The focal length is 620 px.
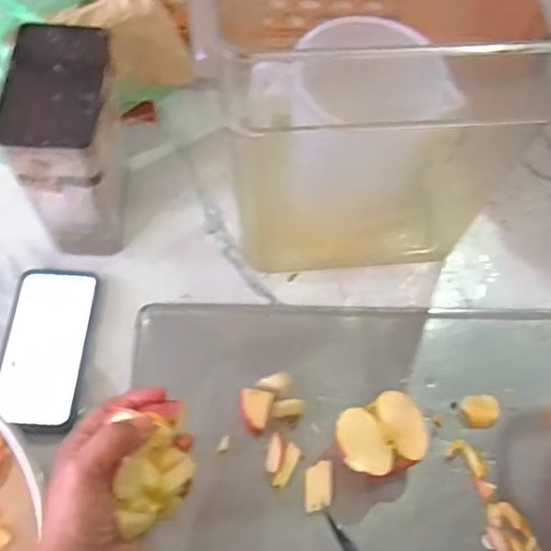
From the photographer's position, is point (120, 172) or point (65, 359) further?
point (120, 172)

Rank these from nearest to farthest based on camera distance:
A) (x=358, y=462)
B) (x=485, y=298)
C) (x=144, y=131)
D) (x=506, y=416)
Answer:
(x=358, y=462) < (x=506, y=416) < (x=485, y=298) < (x=144, y=131)

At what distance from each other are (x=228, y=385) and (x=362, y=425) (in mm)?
138

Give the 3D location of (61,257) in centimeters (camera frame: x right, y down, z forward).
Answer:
(-23.0, -1.9, 67.2)

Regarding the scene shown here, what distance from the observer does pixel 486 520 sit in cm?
54.6

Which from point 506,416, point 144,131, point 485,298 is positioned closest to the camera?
point 506,416

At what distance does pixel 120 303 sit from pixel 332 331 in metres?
0.220

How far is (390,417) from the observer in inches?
21.65

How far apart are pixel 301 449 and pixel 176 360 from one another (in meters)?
0.151

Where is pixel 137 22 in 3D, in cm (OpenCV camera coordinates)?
(-13.9, -25.5, 64.6)

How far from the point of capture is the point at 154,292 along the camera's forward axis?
2.117 ft

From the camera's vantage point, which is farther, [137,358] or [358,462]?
[137,358]

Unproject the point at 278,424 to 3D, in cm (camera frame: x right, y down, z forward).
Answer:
(0.3, 14.2, 58.3)

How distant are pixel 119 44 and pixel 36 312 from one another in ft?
0.941

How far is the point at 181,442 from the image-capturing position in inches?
17.37

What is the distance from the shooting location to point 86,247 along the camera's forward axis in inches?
24.91

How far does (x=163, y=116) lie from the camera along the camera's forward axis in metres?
0.768

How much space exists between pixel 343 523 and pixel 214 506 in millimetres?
118

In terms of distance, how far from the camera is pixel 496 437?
0.581 meters

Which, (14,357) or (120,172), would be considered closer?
(14,357)

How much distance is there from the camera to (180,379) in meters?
0.602

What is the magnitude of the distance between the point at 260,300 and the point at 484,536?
0.312 meters

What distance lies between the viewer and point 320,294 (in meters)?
0.667
